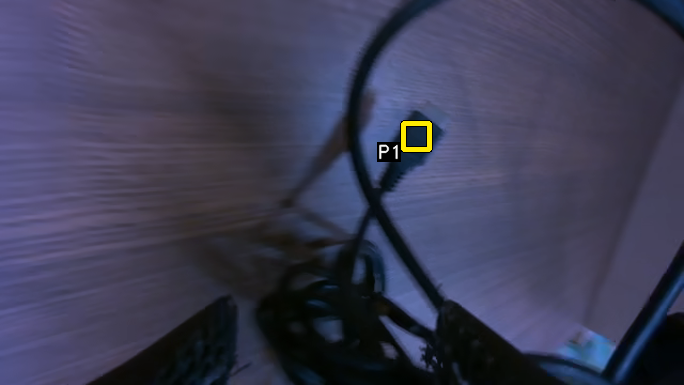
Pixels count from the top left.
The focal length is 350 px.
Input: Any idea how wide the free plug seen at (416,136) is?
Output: That'd be about 2.0 centimeters.
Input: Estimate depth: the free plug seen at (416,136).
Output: That's 17.6 centimeters.
